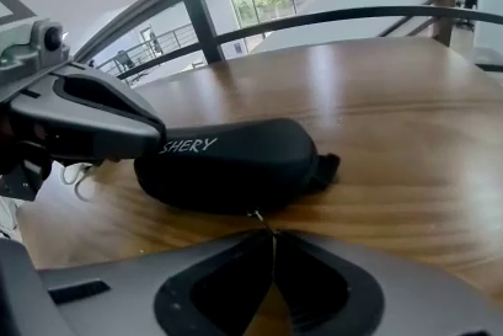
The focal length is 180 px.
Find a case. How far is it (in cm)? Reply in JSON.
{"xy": [233, 161], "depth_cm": 10.8}
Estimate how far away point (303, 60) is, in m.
0.36
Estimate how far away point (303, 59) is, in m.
0.36
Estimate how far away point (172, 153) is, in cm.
12.1
